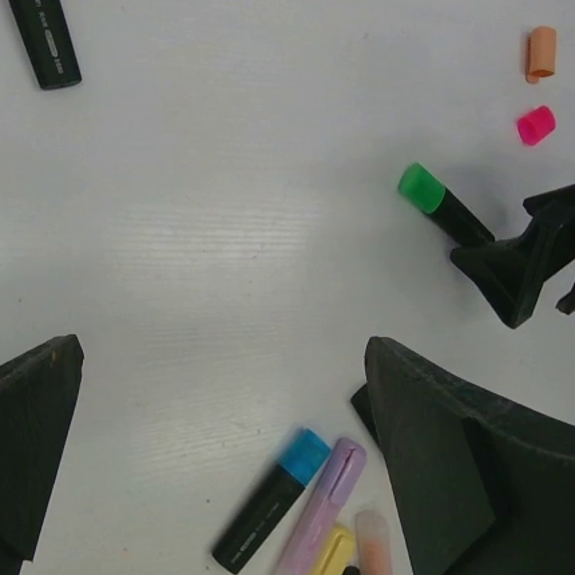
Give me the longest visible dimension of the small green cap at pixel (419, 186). about 1.4 inches
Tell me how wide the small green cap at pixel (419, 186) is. about 1.0 inches
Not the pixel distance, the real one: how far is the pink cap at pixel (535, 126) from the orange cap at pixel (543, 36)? about 3.1 inches
